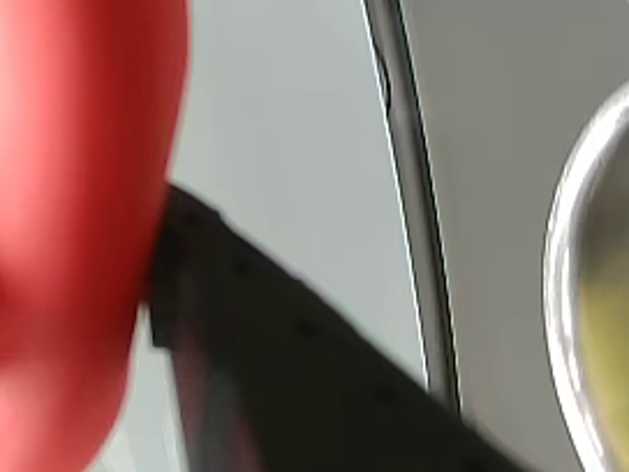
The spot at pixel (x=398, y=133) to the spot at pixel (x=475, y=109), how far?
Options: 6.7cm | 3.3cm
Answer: 6.7cm
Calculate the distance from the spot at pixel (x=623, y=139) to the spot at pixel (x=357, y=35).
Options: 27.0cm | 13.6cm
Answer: 27.0cm
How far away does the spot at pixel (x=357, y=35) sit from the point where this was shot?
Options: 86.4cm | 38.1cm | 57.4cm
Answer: 57.4cm
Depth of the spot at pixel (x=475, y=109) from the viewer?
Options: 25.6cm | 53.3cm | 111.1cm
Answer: 53.3cm
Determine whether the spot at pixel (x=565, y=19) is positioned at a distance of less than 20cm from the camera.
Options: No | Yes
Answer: No
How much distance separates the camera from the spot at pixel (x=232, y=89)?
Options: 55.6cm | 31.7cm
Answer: 55.6cm
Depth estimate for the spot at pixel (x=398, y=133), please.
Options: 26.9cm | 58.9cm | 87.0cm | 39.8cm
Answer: 58.9cm
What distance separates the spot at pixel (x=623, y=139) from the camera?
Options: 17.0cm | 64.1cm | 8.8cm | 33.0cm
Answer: 33.0cm
